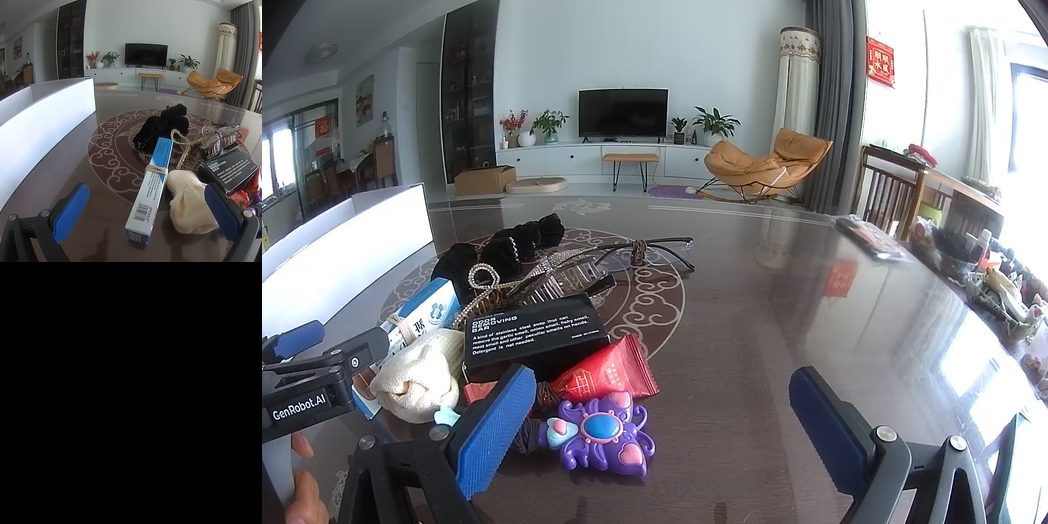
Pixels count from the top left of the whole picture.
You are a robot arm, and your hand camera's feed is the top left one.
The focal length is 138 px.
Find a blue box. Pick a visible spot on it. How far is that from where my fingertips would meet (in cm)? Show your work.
Where the fingertips would meet: pixel (145, 180), depth ≈ 13.1 cm
Blue box: pixel (149, 190), depth ≈ 13.3 cm
Ahead = object depth - fingertip depth = 13.3 - 13.1 = 0.2 cm
Right of the fingertips ≈ 0.4 cm
Down from the fingertips ≈ 1.1 cm
Straight-line distance = √(ahead² + right² + down²) = √(0.2² + 0.4² + 1.1²) = 1.2 cm
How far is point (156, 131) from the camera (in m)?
0.235
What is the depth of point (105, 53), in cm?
246.4
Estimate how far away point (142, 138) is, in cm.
23.4
